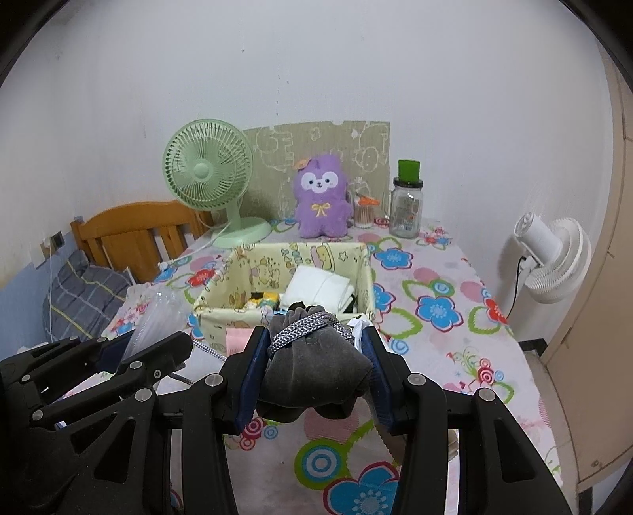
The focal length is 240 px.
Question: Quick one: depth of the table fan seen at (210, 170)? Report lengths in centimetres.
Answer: The camera is 44.0 centimetres from the table fan seen at (210, 170).

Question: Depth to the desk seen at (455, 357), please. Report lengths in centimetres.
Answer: The desk seen at (455, 357) sits about 26.7 centimetres away.

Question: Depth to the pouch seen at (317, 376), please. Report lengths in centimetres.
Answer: 9.0 centimetres or so.

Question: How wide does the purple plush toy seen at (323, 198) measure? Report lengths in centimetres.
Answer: I'd say 12.6 centimetres.

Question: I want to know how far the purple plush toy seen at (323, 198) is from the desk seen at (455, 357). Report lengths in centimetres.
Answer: About 43.7 centimetres apart.

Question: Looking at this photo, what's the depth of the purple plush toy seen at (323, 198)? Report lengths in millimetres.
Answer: 557 millimetres, roughly.

